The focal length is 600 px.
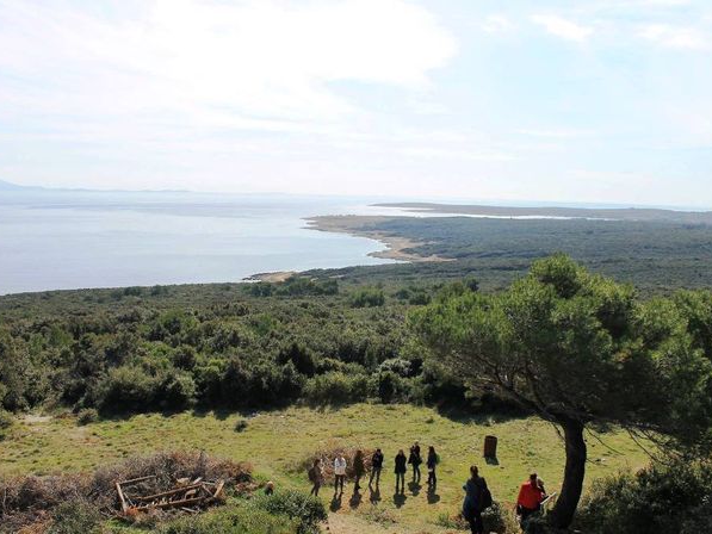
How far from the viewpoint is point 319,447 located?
18.5 meters

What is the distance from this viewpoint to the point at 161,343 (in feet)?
102

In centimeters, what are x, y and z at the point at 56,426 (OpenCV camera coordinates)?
(-1121, 597, 2251)

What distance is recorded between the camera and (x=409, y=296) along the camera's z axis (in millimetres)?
64329

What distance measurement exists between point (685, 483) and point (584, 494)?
9.95ft

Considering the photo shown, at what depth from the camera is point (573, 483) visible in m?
11.7

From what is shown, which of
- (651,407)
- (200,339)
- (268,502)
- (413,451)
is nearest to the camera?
(651,407)

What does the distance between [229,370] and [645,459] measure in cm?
1619

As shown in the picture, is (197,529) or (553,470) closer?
(197,529)

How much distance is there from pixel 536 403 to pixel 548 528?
229 centimetres

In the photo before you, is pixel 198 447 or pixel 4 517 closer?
pixel 4 517

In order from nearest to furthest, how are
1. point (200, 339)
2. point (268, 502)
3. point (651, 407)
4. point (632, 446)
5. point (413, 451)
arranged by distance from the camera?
point (651, 407) → point (268, 502) → point (413, 451) → point (632, 446) → point (200, 339)

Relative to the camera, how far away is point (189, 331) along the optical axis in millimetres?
32784

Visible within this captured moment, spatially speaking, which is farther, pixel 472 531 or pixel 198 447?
pixel 198 447

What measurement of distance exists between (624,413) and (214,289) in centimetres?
6596

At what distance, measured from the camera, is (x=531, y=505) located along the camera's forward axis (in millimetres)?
11689

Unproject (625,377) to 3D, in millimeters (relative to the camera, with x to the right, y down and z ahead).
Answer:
(4657, 1909, 10420)

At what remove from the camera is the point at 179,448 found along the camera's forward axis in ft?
61.6

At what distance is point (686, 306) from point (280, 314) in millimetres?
30776

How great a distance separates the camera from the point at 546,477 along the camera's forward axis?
1594cm

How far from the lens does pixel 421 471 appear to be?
16.5m

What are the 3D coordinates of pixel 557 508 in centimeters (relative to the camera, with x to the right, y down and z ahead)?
(397, 476, 1188)

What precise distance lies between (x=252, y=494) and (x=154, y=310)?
1215 inches
